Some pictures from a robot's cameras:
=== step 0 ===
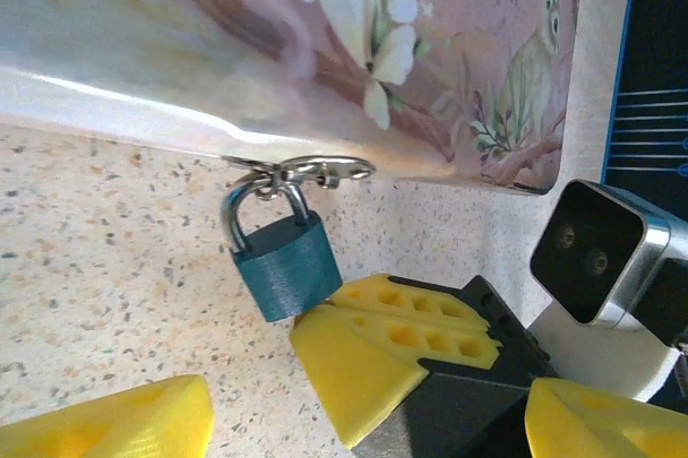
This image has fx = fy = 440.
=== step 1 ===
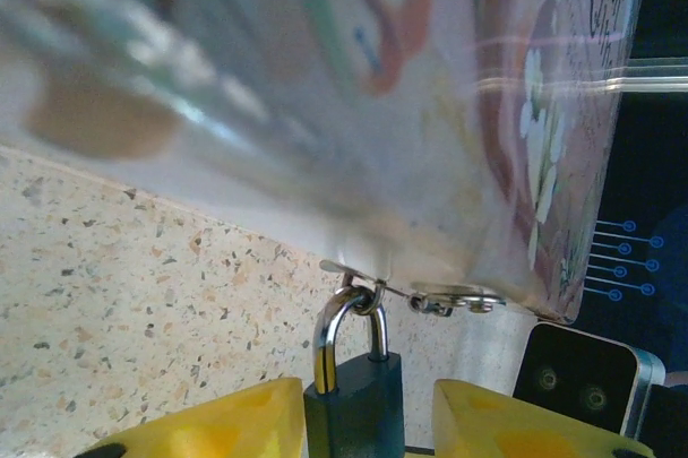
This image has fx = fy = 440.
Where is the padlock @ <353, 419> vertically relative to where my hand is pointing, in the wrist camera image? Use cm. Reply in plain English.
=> 0.3 centimeters down relative to the gripper axis.
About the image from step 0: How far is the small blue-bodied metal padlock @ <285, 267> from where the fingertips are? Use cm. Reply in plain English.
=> Estimated at 3.8 centimeters.
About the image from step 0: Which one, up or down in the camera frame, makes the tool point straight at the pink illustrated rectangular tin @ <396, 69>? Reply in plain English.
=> It has to go up to point at the pink illustrated rectangular tin @ <396, 69>.
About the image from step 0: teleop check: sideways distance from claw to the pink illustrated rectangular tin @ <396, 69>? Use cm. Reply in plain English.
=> Probably 0.5 centimeters to the right.
